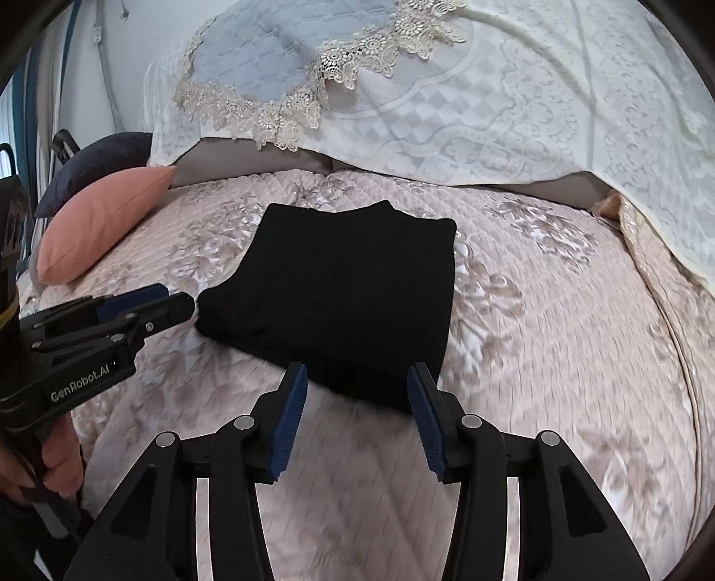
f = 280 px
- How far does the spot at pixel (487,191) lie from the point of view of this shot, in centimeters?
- 37.2 cm
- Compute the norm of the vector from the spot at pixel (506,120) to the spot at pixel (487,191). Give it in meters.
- 0.122 m
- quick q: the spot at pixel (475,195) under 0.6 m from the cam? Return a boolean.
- true
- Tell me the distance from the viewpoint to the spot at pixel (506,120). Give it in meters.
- 0.296 m
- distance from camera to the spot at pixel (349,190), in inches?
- 16.3 in
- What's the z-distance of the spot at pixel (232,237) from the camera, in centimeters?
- 38.0 cm
